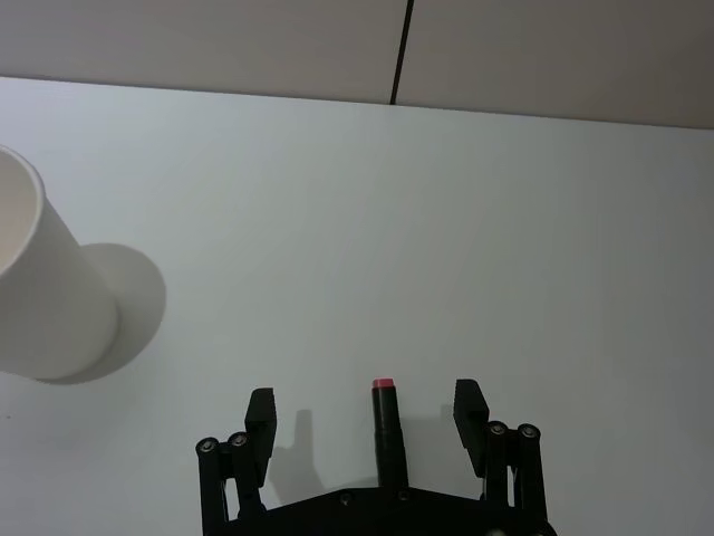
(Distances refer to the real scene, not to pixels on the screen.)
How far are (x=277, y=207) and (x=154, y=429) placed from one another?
174 mm

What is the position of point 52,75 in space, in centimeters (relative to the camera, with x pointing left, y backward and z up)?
(29.4, -41.6, 18.5)

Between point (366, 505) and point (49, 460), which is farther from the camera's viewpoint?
point (49, 460)

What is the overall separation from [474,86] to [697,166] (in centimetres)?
22.4

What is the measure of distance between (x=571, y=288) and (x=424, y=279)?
0.384 ft

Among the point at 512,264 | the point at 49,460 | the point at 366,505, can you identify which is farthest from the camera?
the point at 512,264

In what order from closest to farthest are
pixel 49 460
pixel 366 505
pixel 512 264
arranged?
1. pixel 366 505
2. pixel 49 460
3. pixel 512 264

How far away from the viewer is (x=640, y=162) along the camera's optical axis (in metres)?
0.403

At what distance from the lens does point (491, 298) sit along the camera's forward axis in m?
0.327

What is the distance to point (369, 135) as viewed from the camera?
380 mm

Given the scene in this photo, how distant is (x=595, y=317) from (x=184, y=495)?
0.310 meters

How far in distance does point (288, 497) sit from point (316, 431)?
4.1 cm

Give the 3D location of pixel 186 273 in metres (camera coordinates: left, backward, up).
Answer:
(0.121, -0.307, -0.003)

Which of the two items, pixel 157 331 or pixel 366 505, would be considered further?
pixel 157 331

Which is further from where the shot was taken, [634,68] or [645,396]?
[634,68]

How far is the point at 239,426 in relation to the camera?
27.5 cm

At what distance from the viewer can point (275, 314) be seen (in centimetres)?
30.5

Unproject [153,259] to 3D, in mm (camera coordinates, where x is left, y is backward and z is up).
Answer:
(145, -307, 6)

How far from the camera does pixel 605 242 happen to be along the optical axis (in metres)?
0.357

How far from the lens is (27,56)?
15.70 inches

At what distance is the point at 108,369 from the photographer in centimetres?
27.8

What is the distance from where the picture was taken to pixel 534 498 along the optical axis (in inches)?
5.17

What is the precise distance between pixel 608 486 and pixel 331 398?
0.195 meters
